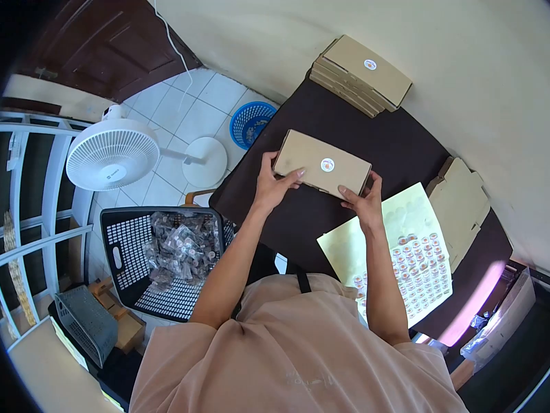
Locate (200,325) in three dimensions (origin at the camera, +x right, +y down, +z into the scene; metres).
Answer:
(-0.124, 0.182, 0.279)

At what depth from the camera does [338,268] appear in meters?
0.552

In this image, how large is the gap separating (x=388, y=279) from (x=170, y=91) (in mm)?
1832

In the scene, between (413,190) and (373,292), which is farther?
(413,190)

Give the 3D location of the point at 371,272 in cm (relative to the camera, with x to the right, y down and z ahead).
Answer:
(19.5, 13.5, 38.4)

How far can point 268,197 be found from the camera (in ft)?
1.418

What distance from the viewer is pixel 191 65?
125.9 cm

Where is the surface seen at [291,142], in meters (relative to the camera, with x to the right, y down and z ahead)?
(0.033, -0.141, 0.453)

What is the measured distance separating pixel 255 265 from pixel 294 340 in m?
0.827

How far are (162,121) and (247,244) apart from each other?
1506mm

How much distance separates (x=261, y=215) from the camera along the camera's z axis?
1.386ft

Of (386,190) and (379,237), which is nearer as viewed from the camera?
(379,237)

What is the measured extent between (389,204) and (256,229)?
357 millimetres

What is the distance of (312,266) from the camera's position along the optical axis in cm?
55.8

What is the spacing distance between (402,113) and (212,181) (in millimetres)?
1198

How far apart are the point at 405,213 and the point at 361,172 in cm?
18.0

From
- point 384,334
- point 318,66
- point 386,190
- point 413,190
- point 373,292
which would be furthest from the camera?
point 386,190

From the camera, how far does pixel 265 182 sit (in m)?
0.446

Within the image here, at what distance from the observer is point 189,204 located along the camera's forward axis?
3.053 feet

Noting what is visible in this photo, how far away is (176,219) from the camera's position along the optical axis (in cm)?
92.8

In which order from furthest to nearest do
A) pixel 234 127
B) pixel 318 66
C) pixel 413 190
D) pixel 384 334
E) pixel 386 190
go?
pixel 234 127, pixel 386 190, pixel 413 190, pixel 318 66, pixel 384 334

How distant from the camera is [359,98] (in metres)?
0.447

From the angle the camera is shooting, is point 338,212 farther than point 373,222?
Yes
